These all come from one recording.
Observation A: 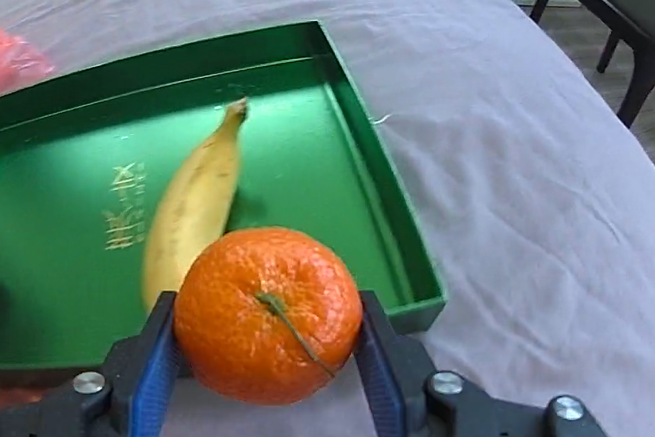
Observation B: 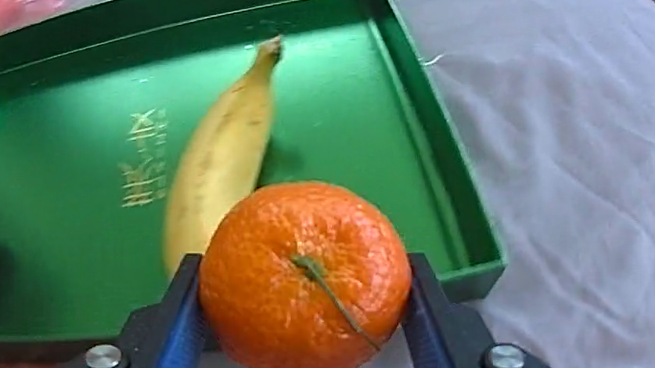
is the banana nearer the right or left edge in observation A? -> Left
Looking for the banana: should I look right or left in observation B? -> Left
